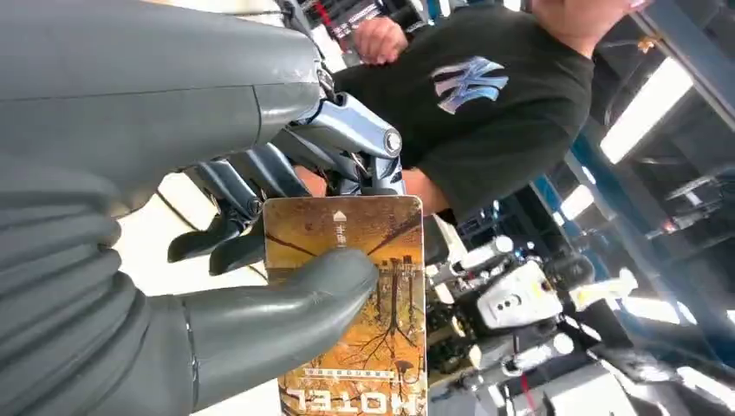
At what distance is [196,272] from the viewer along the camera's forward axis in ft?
1.68

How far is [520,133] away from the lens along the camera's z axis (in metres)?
0.60

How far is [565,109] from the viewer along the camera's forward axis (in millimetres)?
596
